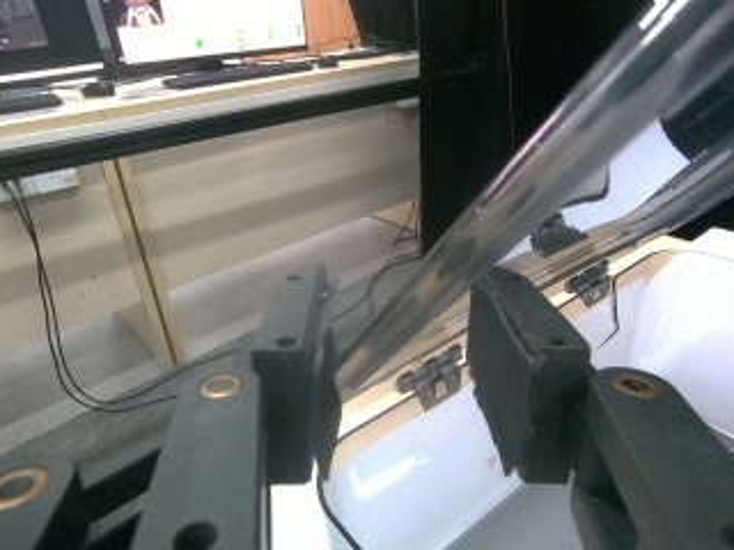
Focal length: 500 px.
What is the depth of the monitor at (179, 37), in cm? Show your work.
Physical size: about 59.7 cm
Endpoints: (108, 37), (306, 37)
Apparent size = 306 - 108 = 198 px
Distance from the camera = focal length * physical size / apparent size = 500 * 59.7 / 198 = 150.8 cm
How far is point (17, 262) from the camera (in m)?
1.091
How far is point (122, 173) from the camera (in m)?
1.185
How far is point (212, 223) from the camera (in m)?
1.382
